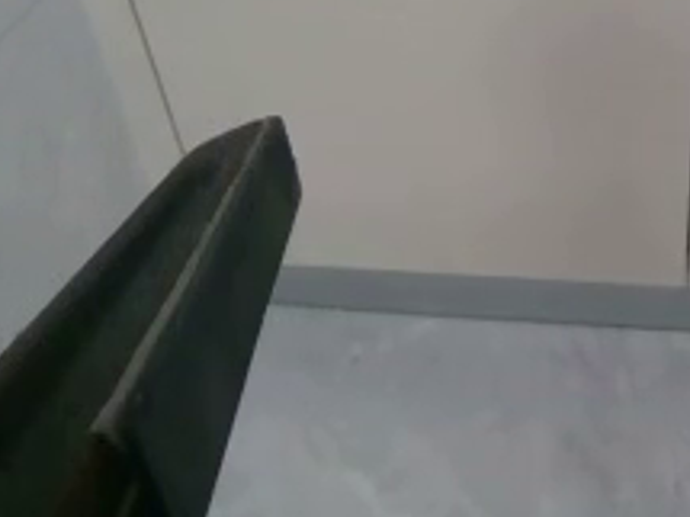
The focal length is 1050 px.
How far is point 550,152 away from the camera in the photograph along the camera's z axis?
2.672 ft

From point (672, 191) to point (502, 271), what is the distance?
7.04 inches

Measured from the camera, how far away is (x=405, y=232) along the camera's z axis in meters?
0.92

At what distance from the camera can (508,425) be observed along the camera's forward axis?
96.0cm

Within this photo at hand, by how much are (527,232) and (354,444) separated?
0.26 meters

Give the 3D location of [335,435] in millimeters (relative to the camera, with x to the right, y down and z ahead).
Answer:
(-4, 160, 993)

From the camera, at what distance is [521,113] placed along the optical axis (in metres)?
0.80

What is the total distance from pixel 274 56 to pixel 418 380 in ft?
1.17

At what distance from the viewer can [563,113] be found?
2.573 ft

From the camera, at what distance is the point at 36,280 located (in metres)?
0.82

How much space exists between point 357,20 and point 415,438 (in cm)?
39.4

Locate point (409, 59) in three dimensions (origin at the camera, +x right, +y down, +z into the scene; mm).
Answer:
(49, -148, 788)

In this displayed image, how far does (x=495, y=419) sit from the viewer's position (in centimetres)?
96.9

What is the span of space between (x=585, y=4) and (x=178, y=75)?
1.088 ft

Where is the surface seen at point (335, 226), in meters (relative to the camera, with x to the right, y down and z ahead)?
(-0.005, -0.028, 0.939)

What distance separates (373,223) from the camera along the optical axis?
3.031 feet

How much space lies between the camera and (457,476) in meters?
0.93
